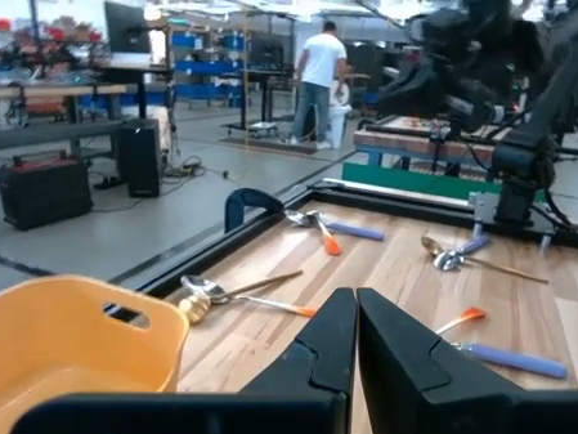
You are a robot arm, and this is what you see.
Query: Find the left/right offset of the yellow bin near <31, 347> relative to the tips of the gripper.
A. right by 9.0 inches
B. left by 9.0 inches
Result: B
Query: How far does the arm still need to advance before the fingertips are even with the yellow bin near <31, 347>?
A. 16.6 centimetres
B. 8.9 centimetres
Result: A
